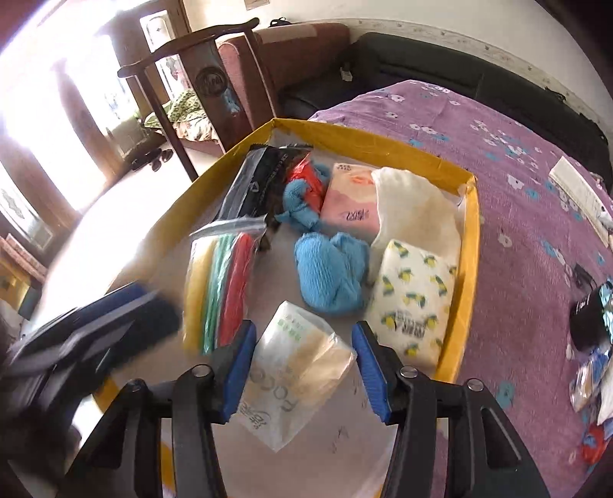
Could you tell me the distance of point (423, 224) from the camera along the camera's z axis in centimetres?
16.0

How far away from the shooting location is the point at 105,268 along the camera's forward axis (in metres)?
1.32

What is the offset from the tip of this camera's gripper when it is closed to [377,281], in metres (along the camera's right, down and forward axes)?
(0.046, -0.026, 0.012)

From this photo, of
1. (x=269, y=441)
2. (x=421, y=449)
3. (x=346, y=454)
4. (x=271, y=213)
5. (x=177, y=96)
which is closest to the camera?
(x=421, y=449)

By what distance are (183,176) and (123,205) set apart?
719 mm

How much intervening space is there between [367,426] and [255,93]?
4.223 ft

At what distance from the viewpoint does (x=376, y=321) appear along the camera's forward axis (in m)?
0.13

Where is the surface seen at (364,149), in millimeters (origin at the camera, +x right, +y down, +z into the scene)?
(63, -118, 215)

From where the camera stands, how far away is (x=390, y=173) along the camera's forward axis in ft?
0.56

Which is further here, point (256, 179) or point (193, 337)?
point (256, 179)

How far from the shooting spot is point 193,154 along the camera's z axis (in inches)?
70.65

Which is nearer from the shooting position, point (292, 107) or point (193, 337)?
point (193, 337)

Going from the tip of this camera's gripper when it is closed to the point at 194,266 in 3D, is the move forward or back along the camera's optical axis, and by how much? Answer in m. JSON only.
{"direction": "forward", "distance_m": 0.021}

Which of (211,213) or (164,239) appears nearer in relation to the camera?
(164,239)

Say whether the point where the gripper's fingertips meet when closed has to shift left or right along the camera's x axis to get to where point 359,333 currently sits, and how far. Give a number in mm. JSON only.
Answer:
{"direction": "right", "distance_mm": 25}

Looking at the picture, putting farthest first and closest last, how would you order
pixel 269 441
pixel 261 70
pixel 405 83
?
pixel 261 70, pixel 405 83, pixel 269 441

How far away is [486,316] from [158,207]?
1.93 metres

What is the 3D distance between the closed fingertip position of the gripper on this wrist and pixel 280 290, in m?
0.04

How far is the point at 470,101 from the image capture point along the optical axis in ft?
1.19

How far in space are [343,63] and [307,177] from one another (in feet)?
5.18

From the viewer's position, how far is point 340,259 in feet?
0.45

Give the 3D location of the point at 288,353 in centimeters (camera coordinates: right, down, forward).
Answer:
(-0.6, 3.8, 9.5)

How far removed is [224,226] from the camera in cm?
15.6

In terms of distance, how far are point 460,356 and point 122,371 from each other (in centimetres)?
24.3

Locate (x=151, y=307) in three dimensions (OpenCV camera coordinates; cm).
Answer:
(-5.6, 1.6, 7.4)

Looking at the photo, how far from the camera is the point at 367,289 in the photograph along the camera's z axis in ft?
0.47

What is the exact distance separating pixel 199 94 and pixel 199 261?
64.3 centimetres
